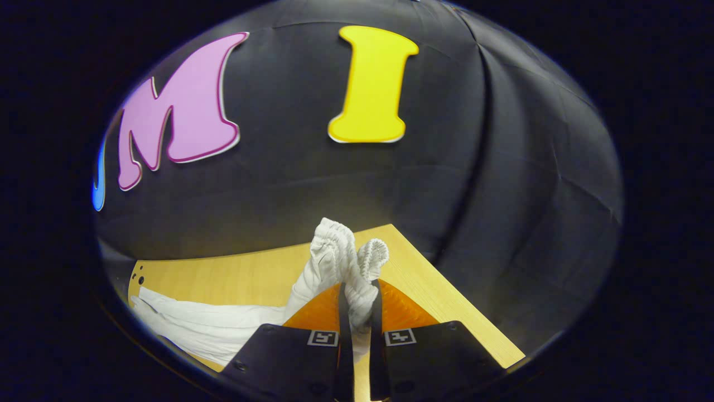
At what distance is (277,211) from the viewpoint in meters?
0.41

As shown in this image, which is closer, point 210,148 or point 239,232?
point 210,148

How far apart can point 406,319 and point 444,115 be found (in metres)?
0.50

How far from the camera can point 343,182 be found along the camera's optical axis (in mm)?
423

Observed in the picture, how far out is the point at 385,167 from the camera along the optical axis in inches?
17.37

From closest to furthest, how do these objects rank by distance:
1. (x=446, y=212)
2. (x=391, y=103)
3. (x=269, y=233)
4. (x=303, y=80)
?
(x=303, y=80) < (x=391, y=103) < (x=269, y=233) < (x=446, y=212)

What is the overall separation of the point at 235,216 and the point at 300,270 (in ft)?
0.75

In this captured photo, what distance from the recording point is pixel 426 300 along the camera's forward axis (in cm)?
32.5

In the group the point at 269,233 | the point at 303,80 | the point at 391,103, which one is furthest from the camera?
the point at 269,233

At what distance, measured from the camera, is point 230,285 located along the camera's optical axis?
33.3 centimetres

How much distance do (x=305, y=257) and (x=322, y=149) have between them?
0.33 meters

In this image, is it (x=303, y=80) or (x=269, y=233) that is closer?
(x=303, y=80)

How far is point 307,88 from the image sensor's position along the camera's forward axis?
0.24 meters

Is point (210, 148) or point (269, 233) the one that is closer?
point (210, 148)

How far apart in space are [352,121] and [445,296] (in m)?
0.48

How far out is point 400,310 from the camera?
81 mm

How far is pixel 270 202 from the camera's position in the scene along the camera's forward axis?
1.261 ft

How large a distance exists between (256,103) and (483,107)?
2.155 feet

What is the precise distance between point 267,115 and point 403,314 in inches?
13.68

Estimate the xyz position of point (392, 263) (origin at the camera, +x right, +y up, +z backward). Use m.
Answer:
(0.093, -0.178, -0.452)

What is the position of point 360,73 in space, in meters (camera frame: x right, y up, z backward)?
(0.004, 0.280, -0.250)

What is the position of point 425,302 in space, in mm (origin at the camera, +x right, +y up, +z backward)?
(149, -242, -320)

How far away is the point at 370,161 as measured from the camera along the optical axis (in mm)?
407
